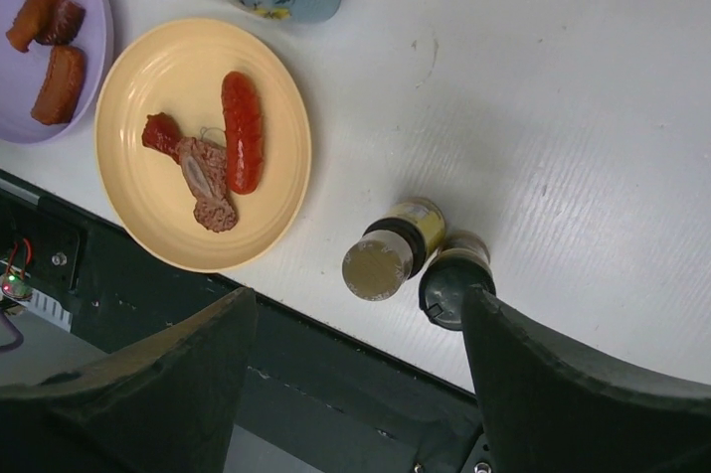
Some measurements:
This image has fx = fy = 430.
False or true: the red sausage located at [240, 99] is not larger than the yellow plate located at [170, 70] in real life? true
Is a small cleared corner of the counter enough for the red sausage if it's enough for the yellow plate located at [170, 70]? yes
